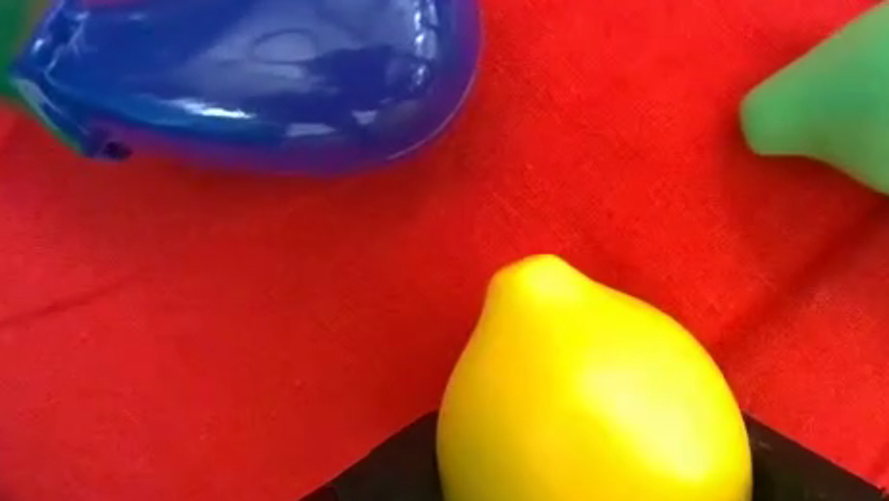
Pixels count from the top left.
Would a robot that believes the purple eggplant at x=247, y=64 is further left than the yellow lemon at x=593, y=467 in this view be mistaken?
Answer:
No
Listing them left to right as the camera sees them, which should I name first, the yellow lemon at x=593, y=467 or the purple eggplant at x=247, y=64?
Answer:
The purple eggplant
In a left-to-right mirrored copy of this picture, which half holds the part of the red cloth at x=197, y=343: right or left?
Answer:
Right
